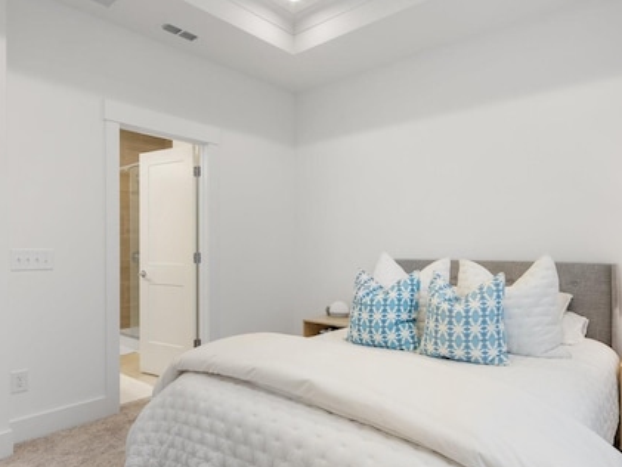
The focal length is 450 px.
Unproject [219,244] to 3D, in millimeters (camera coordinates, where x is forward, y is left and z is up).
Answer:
(3754, 742, -98)

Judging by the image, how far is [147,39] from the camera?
3326 mm

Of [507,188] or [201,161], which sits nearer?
[507,188]

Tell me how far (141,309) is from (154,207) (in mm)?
966

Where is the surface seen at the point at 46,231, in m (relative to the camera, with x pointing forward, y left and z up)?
(2.82, 1.58, 0.01)

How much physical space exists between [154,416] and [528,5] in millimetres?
3083

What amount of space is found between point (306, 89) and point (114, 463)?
335 centimetres

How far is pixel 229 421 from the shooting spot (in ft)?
5.20

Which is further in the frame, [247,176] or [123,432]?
[247,176]

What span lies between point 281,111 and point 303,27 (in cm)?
97

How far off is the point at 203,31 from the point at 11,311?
2.14 metres

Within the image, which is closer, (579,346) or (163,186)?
(579,346)

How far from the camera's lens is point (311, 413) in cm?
147

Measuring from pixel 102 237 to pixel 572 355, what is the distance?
288 centimetres

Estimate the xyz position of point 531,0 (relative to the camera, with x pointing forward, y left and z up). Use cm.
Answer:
(271, -135, 141)

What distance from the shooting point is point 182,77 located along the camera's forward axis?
353 cm

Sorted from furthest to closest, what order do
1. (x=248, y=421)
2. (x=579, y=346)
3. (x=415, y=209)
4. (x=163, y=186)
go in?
(x=163, y=186) → (x=415, y=209) → (x=579, y=346) → (x=248, y=421)

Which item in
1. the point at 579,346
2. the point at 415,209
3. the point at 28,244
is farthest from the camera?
the point at 415,209

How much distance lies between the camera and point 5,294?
2500 millimetres

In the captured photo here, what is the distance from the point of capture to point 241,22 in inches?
125

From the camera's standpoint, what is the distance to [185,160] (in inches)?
155

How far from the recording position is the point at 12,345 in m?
2.66

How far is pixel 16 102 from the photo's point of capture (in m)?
2.71
